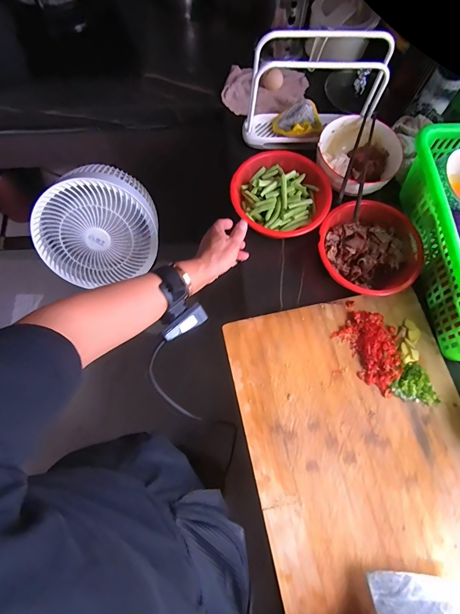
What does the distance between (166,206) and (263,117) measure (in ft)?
0.990

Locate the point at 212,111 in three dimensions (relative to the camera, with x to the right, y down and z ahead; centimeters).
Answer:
(-3.7, -42.1, 69.9)

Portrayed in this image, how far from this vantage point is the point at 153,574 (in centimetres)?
23.2

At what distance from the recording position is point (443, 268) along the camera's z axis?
50.5 centimetres

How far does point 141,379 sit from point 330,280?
16.45 inches

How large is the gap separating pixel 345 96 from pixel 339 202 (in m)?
0.400

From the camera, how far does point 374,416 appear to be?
50.2 cm

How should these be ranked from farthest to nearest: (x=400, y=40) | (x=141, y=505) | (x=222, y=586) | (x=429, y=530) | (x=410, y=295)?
(x=400, y=40) → (x=410, y=295) → (x=429, y=530) → (x=222, y=586) → (x=141, y=505)

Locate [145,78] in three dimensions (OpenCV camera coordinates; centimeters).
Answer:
(-18.3, -49.3, 70.0)

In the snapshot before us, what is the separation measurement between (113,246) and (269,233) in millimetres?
335

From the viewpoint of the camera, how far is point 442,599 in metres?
0.401

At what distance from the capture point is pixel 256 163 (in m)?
0.604

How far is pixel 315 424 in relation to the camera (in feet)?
1.623

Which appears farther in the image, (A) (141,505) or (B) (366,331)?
(B) (366,331)

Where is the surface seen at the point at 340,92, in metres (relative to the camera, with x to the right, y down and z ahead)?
(0.261, -0.505, 0.766)

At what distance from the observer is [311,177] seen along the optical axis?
0.601m

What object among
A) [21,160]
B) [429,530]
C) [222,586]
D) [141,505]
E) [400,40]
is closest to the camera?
[141,505]

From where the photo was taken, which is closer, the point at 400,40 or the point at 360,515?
the point at 360,515

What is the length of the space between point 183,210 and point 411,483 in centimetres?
71.3

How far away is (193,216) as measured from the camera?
81.2 cm

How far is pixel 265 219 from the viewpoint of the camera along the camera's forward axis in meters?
0.574

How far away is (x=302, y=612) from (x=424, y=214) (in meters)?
0.617

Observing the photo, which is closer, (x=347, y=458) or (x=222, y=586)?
(x=222, y=586)
